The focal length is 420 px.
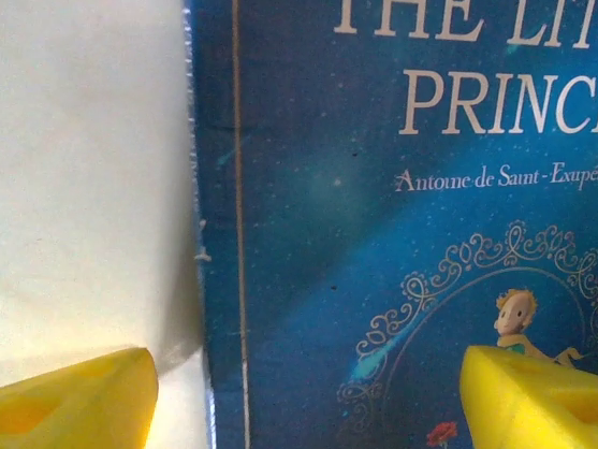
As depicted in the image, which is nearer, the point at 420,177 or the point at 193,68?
the point at 193,68

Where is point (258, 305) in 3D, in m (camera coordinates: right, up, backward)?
(-0.009, -0.017, -0.089)

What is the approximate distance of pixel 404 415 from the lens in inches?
4.44

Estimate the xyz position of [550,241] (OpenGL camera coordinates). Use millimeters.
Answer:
(66, -4, -109)

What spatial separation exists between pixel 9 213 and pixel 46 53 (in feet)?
0.10

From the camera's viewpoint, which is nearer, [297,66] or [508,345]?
[297,66]

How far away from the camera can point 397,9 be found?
0.08 m

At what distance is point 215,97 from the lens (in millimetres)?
73

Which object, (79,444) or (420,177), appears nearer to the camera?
(79,444)

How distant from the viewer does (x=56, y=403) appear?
0.07m

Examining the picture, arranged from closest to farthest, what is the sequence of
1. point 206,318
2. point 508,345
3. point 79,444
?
point 79,444
point 206,318
point 508,345

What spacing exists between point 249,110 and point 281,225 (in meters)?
0.02

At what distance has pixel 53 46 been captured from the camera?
71 millimetres

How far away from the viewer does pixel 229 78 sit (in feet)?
0.24

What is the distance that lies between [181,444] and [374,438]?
0.161 ft

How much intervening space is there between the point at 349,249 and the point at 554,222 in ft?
0.19

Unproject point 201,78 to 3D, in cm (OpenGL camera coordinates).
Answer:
(-1.7, 2.5, -7.1)

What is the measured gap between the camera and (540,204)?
10.4cm

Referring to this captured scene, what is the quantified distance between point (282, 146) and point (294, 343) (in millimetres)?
44

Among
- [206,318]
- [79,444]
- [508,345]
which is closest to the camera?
[79,444]

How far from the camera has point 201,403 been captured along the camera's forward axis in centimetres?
10.2

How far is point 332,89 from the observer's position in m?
0.08

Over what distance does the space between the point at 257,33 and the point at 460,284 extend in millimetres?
74
